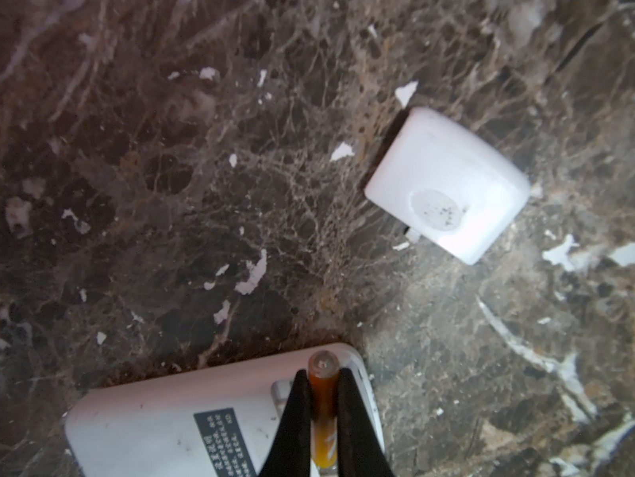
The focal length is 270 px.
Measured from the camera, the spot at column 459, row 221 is 93 millimetres away.
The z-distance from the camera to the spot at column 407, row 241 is 102 millimetres.
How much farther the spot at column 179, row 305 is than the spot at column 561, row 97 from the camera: 33 millimetres.
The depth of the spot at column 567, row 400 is 111 millimetres.
